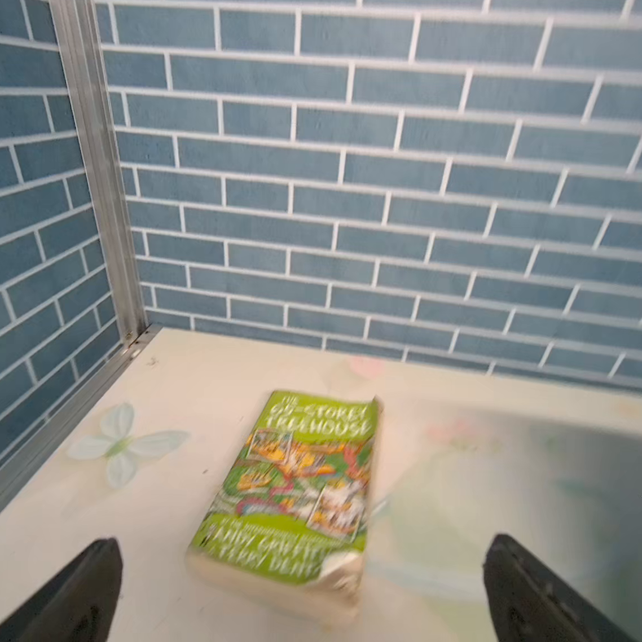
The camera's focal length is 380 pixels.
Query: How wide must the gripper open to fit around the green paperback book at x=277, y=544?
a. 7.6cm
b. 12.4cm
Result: b.
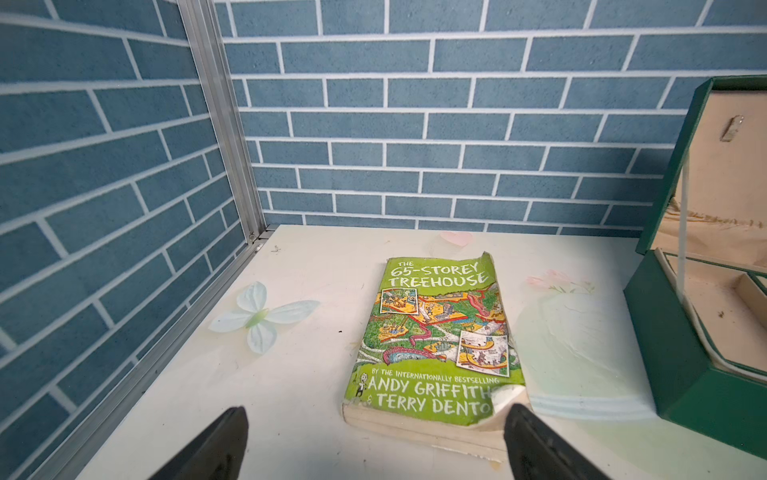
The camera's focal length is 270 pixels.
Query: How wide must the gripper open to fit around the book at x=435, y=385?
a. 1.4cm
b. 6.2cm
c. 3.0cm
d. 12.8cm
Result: d.
